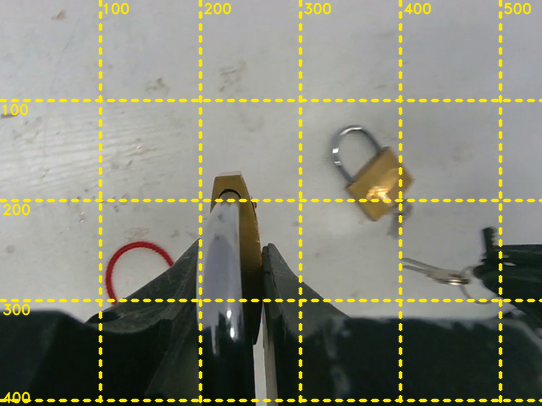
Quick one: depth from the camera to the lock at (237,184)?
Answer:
4.5 in
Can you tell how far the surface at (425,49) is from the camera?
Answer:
16.9 in
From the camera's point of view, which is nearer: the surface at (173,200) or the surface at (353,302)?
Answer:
the surface at (173,200)
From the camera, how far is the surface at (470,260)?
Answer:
18.6 in
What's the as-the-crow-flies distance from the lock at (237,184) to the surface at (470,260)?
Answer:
17.7 in
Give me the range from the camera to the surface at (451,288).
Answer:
18.3 in
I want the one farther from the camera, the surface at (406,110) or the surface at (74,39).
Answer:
the surface at (406,110)
